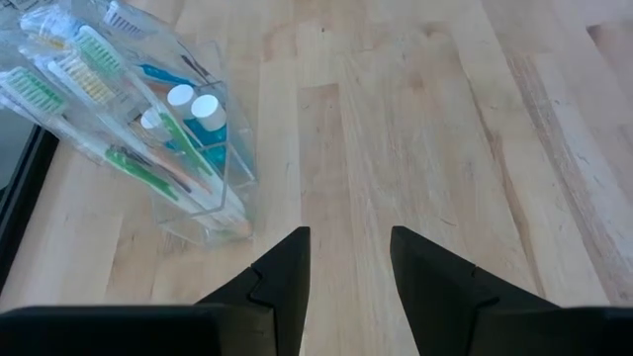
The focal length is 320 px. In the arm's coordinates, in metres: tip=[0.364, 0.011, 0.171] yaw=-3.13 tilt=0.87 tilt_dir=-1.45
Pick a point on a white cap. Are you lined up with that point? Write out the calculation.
White cap: pixel (208, 110)
Where the gripper would land if it went straight down: (360, 308)
Offset right in the image ~ -0.108 m
Offset up in the image ~ 0.136 m
Image right, in the arm's axes = (cos(yaw), sin(yaw)) = (cos(-3.13), sin(-3.13)) = (-1.000, -0.012)
Image up, in the arm's axes = (-sin(yaw), cos(yaw)) = (0.012, -1.000)
Move = offset right * image right + offset up * image up = -0.108 * (-1.000, -0.012) + 0.136 * (0.012, -1.000) = (0.110, -0.135) m
New position = tip + move = (0.364, 0.011) + (0.110, -0.135) = (0.474, -0.124) m
Distance to move = sqrt(0.110**2 + (-0.135)**2) = 0.174 m
Lined up (within 0.02 m)? 0.174 >= 0.02, so no
